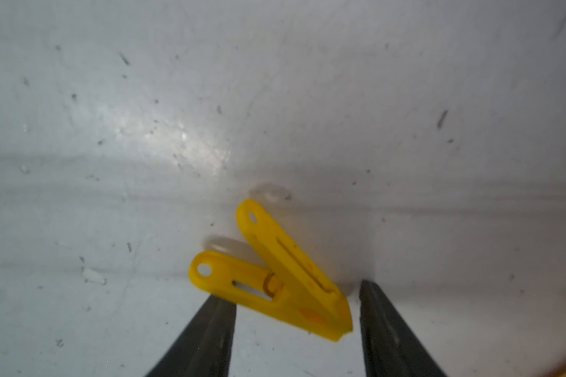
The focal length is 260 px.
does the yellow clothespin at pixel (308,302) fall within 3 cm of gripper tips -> yes
